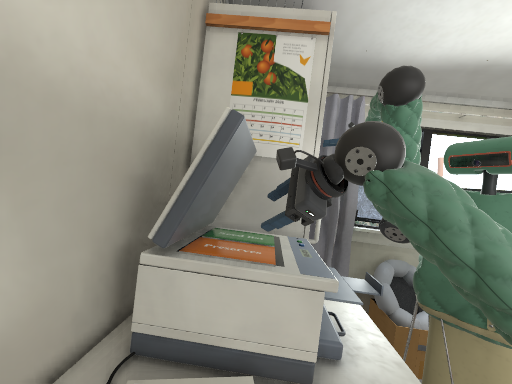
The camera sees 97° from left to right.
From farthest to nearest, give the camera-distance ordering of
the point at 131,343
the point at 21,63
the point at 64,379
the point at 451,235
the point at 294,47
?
the point at 294,47
the point at 131,343
the point at 64,379
the point at 21,63
the point at 451,235

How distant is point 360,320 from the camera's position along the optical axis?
723 mm

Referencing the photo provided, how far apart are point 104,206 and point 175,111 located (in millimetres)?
407

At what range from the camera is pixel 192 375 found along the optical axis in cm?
44.1

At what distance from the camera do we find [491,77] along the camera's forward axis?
1397 mm

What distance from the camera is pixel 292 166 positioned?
32.6 cm

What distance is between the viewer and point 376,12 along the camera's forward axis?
3.581 ft

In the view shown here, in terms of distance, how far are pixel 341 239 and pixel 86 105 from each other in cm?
153.4

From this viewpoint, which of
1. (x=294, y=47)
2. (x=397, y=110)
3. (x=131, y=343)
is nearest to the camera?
(x=131, y=343)

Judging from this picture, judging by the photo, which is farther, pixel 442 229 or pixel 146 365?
pixel 146 365

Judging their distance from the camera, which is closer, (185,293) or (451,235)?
(451,235)

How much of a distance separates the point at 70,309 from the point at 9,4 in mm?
478

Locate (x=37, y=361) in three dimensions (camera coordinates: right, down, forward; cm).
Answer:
(-36.0, 27.9, 37.6)

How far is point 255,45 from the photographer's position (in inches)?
34.69

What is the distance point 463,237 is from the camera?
25.3 cm

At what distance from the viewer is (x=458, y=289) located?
0.286 meters

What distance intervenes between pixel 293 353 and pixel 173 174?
63.2cm

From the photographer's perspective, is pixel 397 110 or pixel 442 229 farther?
pixel 397 110

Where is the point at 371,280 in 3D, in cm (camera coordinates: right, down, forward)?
(32.3, 24.7, 63.8)

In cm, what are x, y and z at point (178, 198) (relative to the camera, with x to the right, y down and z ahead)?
(-15.8, 1.3, 46.4)

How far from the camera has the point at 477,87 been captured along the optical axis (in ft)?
4.910

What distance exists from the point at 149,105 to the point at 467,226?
67.9cm

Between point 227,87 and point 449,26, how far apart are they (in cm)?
114.9
